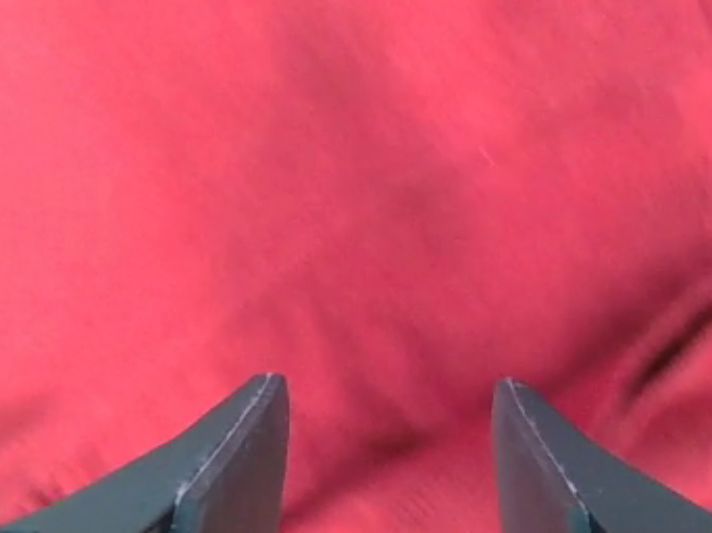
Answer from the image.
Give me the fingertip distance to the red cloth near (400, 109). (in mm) Approx. 79 millimetres
